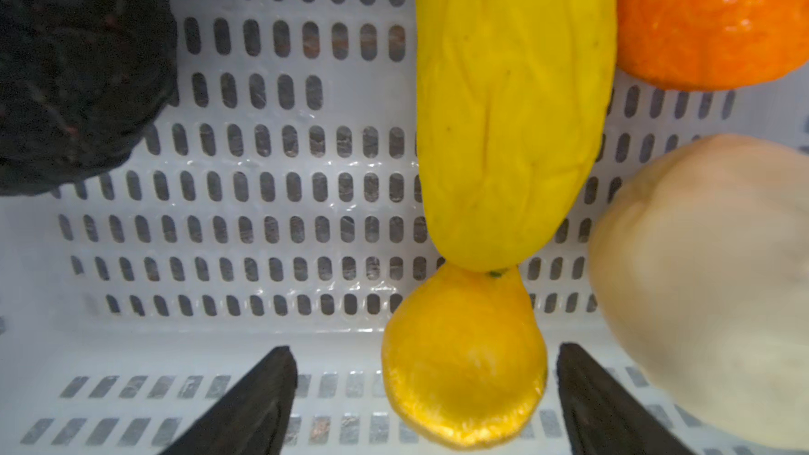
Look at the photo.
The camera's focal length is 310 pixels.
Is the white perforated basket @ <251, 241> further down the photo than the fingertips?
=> no
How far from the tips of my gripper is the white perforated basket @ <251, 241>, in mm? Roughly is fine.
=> 82
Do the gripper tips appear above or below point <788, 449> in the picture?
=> above
